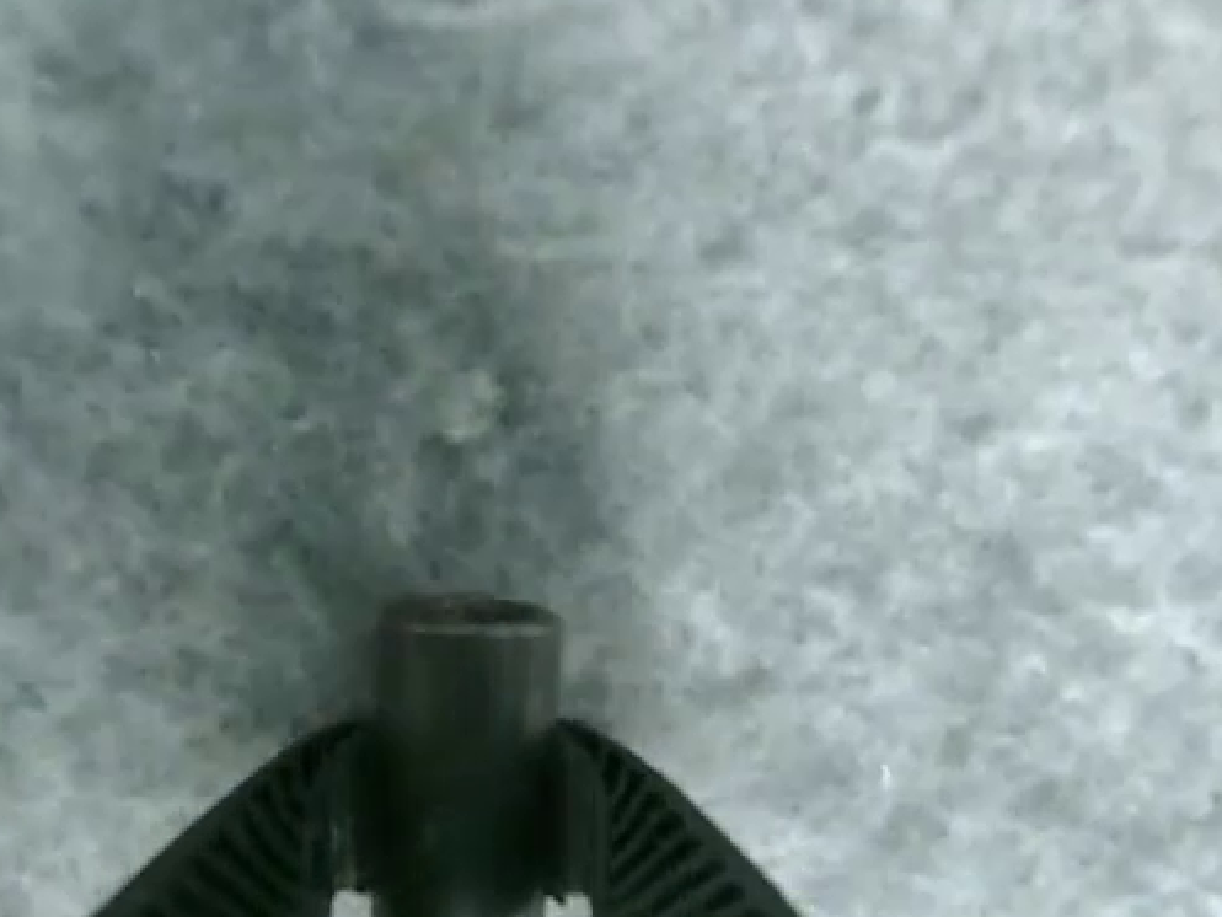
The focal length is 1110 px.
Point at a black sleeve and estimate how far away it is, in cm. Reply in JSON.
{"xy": [465, 692], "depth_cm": 10.8}
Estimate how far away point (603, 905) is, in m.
0.10
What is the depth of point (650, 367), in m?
0.13
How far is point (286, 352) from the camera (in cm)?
12.3
